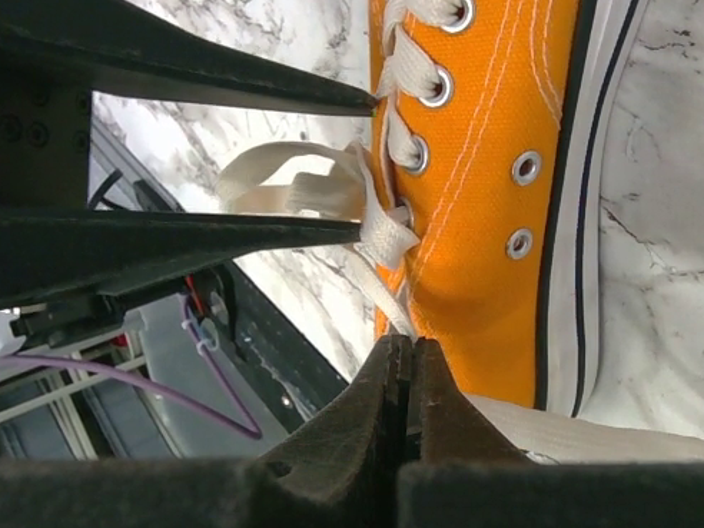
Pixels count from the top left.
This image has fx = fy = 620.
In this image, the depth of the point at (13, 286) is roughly 12.0 centimetres.
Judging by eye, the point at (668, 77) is 14.4 centimetres from the camera.
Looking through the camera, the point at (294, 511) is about 4.2 centimetres away.
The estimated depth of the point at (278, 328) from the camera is 45.7 centimetres.
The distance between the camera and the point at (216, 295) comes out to 52.5 centimetres.
